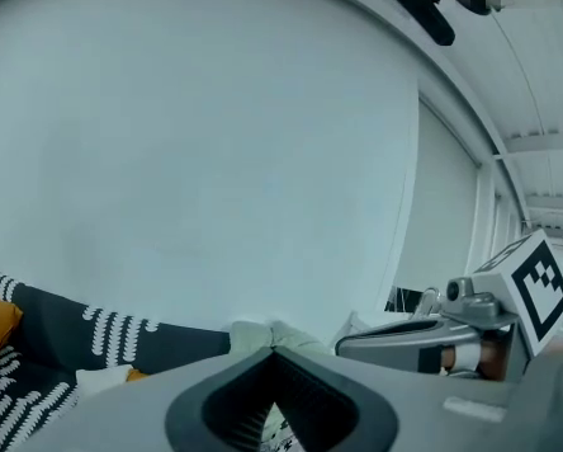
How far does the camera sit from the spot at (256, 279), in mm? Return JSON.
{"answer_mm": 744}

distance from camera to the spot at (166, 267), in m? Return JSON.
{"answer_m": 0.634}

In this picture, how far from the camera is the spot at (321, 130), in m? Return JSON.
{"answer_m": 0.848}

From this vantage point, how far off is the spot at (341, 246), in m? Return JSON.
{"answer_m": 0.882}

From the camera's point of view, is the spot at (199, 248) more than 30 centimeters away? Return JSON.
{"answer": true}

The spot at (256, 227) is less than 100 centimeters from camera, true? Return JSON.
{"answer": true}

